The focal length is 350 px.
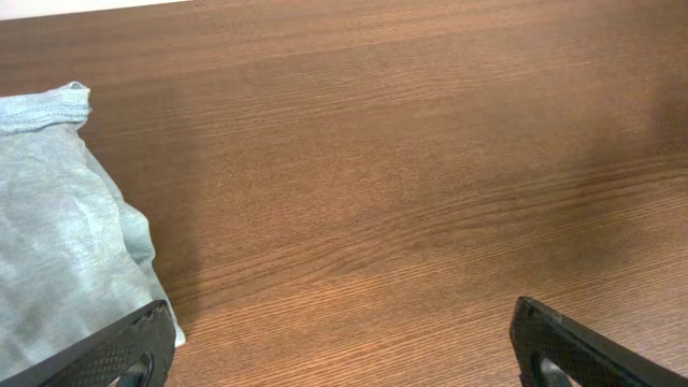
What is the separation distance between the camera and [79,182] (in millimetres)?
222

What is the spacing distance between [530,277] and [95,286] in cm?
31.6

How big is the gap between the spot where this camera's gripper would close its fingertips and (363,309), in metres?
0.182

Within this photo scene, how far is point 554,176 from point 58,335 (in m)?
0.408

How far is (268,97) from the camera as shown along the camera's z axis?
0.382 metres

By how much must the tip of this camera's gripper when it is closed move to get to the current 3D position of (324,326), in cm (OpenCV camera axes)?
(-1.5, 6.5, 16.5)

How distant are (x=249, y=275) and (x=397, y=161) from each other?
0.568ft

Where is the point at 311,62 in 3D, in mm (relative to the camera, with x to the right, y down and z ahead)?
(-41, -156, 414)

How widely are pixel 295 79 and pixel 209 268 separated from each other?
23.1cm

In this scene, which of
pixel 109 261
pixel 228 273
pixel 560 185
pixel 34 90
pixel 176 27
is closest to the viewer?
pixel 109 261

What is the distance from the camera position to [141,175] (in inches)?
12.64

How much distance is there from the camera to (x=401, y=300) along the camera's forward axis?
27.4 centimetres

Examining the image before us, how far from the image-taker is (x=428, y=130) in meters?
0.368

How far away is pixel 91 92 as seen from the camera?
372mm

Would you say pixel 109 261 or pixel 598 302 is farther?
pixel 598 302

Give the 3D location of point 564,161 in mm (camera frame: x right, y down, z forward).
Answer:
(226, -34, 356)

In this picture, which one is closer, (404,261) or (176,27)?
(404,261)

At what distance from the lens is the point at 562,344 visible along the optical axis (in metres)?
0.074

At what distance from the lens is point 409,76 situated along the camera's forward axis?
41.1 cm

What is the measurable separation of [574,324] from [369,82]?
14.32 inches

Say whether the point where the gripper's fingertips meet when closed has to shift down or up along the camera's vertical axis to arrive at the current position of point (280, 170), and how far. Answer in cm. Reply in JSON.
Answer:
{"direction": "up", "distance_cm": 5.7}

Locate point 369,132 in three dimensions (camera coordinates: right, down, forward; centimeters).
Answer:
(2.5, -6.4, 36.2)

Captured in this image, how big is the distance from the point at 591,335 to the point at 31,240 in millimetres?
254

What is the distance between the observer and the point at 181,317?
25.8cm

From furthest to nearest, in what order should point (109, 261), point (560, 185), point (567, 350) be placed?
point (560, 185)
point (109, 261)
point (567, 350)

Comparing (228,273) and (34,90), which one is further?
(34,90)

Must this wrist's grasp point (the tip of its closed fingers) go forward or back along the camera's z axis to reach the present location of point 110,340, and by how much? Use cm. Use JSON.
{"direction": "back", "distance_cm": 2.4}
